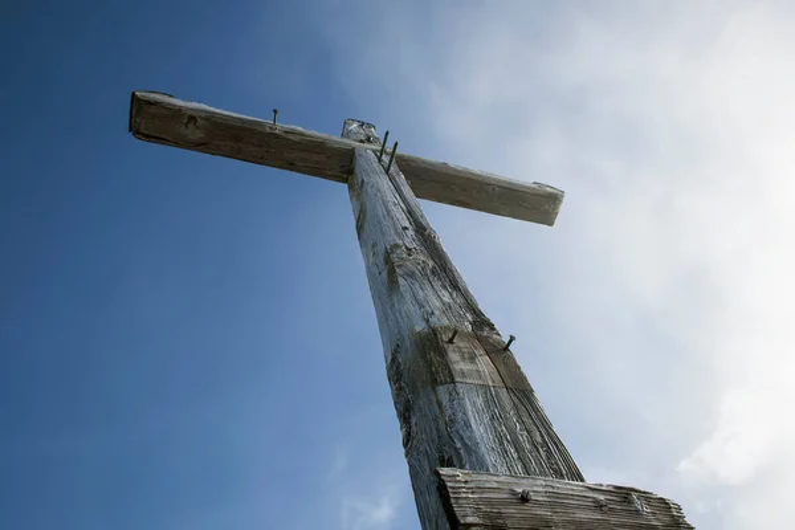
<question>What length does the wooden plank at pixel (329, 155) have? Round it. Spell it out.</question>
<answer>One hundred sixty-five centimetres.</answer>
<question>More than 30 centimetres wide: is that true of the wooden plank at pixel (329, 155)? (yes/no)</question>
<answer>No.</answer>
